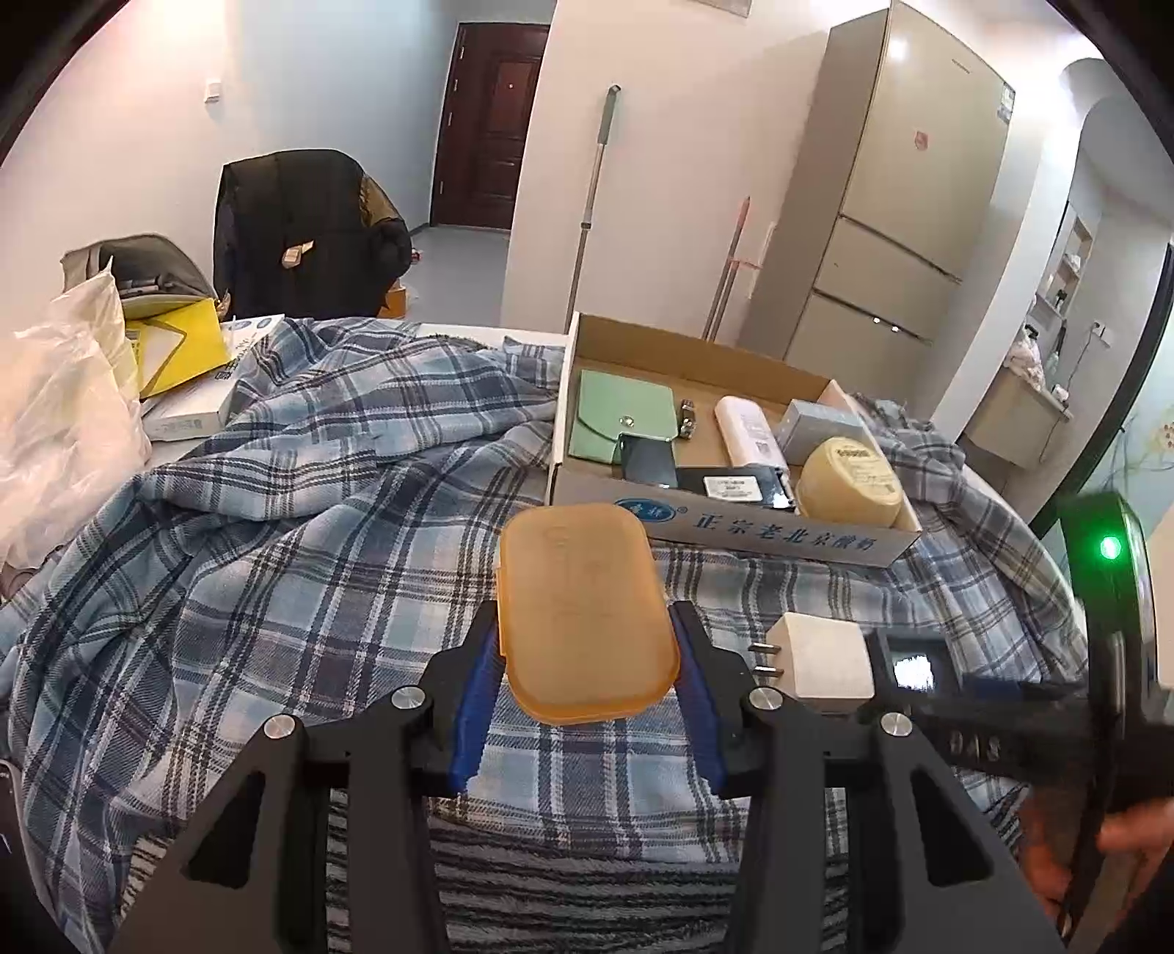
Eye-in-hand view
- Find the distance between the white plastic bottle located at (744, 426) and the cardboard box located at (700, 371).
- 7.8 centimetres.
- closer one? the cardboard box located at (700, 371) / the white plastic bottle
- The white plastic bottle.
